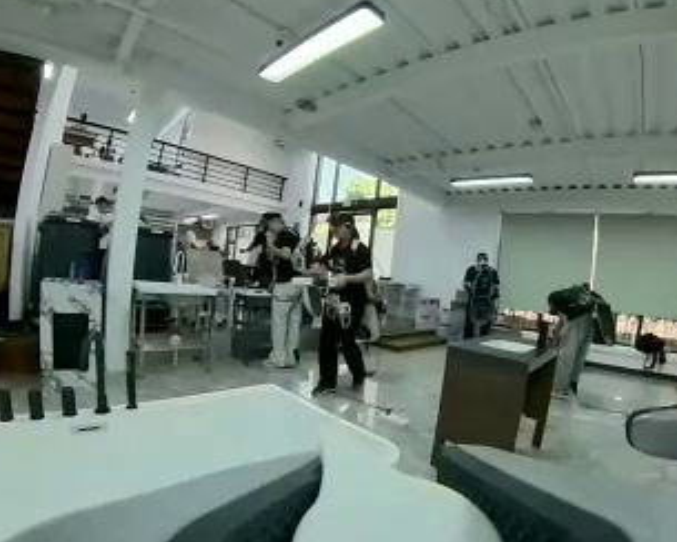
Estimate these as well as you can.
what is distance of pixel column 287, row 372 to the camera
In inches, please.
Somewhere near 136.4 inches.
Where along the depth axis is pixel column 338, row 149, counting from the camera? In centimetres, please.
Somewhere near 453.9 centimetres.
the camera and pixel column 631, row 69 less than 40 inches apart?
No.
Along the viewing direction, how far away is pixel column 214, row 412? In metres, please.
1.160 metres.
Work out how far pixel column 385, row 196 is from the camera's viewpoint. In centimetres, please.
591.1 centimetres or so.
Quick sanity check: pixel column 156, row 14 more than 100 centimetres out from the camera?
Yes.
